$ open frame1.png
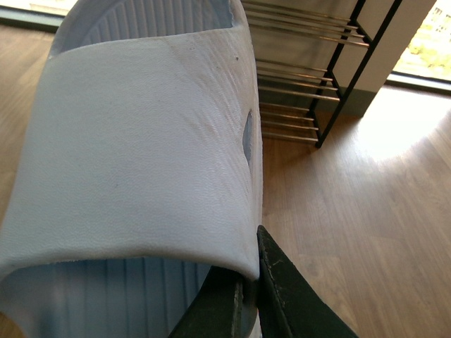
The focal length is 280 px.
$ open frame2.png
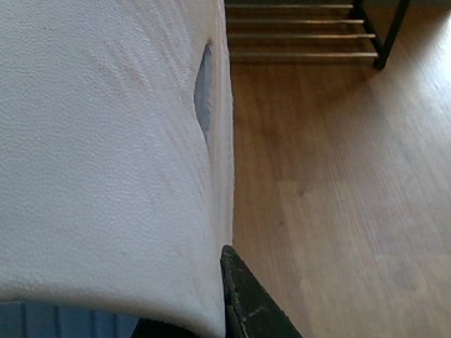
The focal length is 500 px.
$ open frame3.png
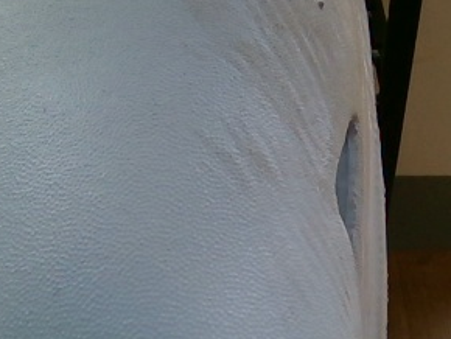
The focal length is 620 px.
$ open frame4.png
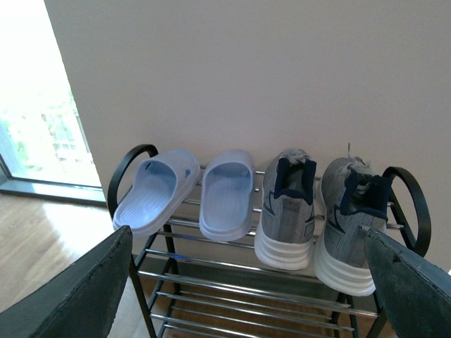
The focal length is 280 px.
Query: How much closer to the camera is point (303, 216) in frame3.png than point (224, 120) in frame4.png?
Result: 50.8 cm
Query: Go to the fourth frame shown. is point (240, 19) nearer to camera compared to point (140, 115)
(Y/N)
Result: Y
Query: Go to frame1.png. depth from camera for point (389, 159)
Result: 92.3 cm
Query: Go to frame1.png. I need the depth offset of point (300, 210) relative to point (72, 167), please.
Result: 66.3 cm
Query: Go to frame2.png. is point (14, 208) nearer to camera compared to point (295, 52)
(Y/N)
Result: Y
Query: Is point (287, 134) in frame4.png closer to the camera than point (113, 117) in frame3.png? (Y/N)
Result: N
